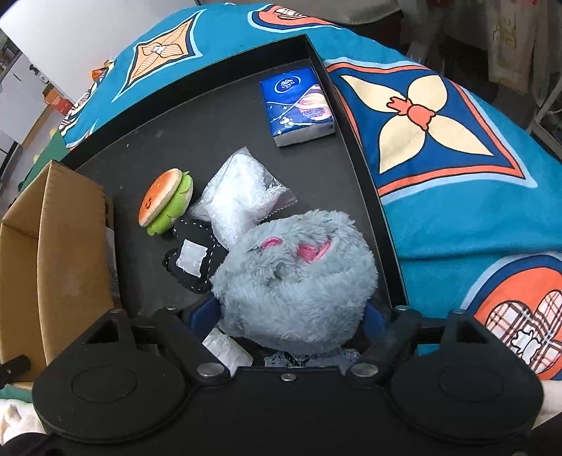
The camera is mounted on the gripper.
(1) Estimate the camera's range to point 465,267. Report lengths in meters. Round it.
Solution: approx. 0.16 meters
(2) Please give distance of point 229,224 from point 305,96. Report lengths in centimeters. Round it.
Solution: approx. 13 centimeters
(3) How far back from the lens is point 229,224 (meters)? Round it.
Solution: approx. 0.18 meters
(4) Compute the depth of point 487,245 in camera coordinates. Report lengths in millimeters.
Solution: approx. 155 millimeters
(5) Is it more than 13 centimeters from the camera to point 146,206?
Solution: yes
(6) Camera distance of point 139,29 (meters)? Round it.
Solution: approx. 0.94 meters
